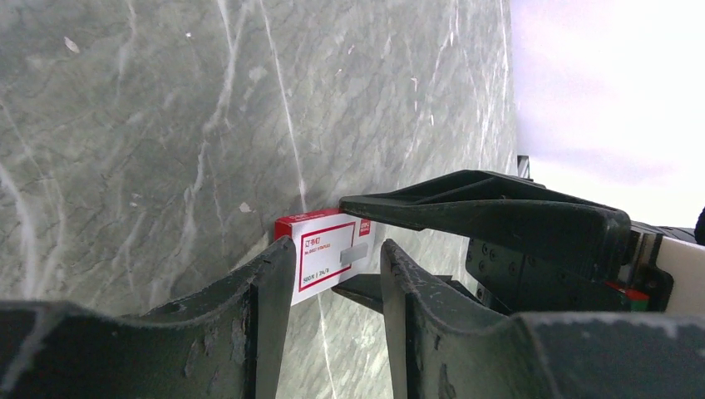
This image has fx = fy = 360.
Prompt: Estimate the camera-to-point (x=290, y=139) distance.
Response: 16.3 cm.

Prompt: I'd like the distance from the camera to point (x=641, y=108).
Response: 48.6 cm.

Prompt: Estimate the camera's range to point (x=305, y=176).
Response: 17.4 cm.

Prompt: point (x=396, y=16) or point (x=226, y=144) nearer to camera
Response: Point (x=226, y=144).

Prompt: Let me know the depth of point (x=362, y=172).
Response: 21.4 cm.

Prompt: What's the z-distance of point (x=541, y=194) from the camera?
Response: 14.7 cm.

